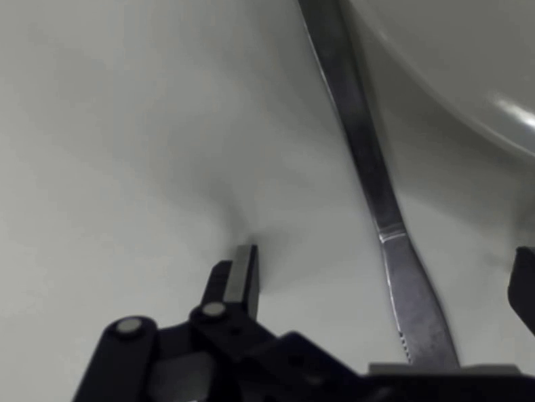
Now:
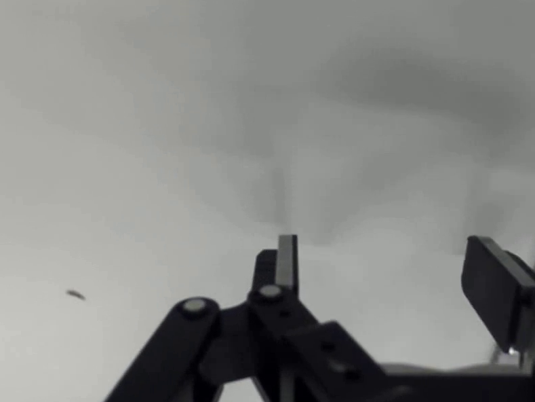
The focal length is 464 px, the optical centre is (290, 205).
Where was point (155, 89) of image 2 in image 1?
out of view
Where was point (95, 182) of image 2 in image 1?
out of view
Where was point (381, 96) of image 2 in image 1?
out of view
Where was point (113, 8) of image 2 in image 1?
out of view
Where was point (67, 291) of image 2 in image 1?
out of view
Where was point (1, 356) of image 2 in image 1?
out of view
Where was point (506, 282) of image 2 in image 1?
on the gripper
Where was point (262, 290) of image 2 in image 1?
on the gripper
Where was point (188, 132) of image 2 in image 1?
out of view
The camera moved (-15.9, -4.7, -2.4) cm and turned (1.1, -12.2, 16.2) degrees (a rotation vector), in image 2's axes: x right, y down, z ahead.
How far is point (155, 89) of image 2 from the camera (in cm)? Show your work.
In image 1: out of view, so can't triangulate
Estimated depth ≈ 16.6 cm
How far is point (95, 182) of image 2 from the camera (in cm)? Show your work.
In image 1: out of view, so can't triangulate
Estimated depth ≈ 17.7 cm
